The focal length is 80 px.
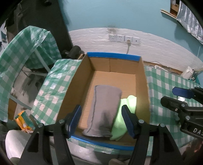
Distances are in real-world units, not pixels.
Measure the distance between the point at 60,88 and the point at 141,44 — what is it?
34.01 inches

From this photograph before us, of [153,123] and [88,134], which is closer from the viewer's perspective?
[88,134]

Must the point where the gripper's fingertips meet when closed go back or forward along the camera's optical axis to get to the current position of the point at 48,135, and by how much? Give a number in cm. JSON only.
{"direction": "back", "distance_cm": 7.3}

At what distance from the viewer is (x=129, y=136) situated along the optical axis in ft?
0.700

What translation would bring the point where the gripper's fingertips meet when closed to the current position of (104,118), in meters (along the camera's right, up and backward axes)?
(0.012, -0.062, -0.088)

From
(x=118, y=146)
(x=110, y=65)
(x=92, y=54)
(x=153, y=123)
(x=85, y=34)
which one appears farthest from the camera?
(x=85, y=34)

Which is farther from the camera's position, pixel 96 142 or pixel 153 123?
pixel 153 123

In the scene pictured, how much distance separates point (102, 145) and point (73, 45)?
1.101 metres

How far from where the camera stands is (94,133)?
0.183 meters

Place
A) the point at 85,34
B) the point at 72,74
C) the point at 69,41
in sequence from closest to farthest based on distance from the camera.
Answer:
the point at 72,74
the point at 85,34
the point at 69,41

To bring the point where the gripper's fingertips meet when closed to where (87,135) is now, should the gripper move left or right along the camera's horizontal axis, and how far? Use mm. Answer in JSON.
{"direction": "left", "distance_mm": 38}

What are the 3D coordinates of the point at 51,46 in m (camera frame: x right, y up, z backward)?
(-0.335, 0.266, -0.399)

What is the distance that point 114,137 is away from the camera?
20.7 cm

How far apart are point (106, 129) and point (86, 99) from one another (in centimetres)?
15.2

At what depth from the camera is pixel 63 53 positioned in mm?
778

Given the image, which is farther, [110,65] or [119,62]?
[110,65]

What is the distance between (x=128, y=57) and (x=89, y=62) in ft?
0.573

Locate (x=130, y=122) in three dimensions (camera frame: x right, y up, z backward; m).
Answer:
(0.033, -0.041, -0.074)

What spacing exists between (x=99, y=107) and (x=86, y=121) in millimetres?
84

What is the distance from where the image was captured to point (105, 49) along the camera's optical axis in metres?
0.883

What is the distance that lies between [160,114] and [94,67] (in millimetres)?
369

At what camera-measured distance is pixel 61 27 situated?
60.6cm

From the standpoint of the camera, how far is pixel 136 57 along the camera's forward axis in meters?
0.264

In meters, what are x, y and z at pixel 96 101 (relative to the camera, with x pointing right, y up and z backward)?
(-0.018, -0.057, -0.274)

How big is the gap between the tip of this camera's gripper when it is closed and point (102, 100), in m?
0.135

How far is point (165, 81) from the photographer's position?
0.991 ft

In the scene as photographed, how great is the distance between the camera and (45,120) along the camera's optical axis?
26.6 centimetres
